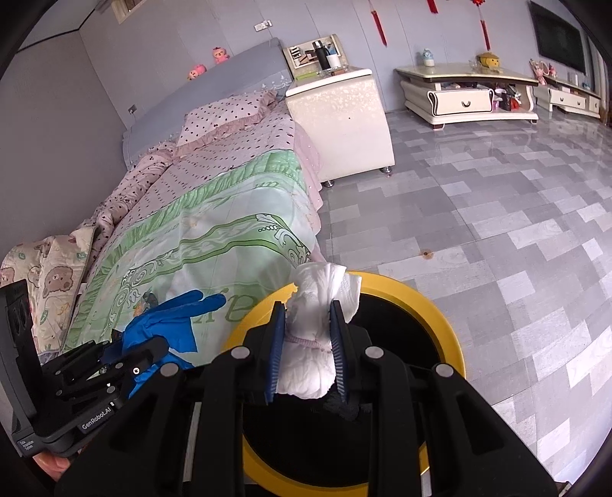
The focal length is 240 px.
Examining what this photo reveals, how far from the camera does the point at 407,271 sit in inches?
31.74

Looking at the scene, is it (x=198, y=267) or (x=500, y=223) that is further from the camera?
(x=500, y=223)

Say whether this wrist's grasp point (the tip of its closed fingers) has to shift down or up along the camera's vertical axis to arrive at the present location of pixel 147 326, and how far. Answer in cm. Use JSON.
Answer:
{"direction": "down", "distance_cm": 2.6}

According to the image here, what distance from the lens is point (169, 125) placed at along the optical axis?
171.6 centimetres

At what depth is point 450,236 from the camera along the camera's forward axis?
832 mm

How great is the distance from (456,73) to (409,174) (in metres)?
1.07

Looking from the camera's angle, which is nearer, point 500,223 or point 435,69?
point 500,223

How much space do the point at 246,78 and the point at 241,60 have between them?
0.22 metres

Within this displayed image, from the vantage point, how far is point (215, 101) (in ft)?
5.03

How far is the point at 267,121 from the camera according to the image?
46.88 inches

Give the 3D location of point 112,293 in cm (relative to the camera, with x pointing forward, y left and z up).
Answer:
(57.9, 65.4, -15.2)

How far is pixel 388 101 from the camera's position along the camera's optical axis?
1882 mm

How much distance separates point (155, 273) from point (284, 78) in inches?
67.20

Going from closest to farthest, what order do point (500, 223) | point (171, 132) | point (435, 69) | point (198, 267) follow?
point (198, 267) < point (500, 223) < point (435, 69) < point (171, 132)

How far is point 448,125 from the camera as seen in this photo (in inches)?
57.73

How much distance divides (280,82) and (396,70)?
1093 mm

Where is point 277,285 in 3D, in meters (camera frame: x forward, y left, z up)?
(0.397, 0.051, -0.064)

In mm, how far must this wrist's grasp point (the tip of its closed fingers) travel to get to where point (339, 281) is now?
25

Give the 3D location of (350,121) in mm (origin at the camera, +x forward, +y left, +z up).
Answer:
(1041, -219, 634)

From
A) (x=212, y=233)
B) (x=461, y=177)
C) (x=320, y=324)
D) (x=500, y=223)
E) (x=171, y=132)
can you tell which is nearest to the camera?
(x=320, y=324)

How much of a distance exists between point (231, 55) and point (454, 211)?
7.312 feet

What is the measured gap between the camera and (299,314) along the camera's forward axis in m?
0.12

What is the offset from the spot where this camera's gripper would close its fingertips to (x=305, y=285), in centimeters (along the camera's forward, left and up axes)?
(-0.1, 0.2, 1.6)

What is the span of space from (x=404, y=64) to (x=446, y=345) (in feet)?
7.97

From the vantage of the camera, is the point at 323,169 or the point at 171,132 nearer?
the point at 323,169

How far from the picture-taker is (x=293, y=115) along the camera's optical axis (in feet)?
3.40

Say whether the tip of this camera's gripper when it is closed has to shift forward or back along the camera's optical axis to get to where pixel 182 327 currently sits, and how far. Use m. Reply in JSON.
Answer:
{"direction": "forward", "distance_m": 0.028}
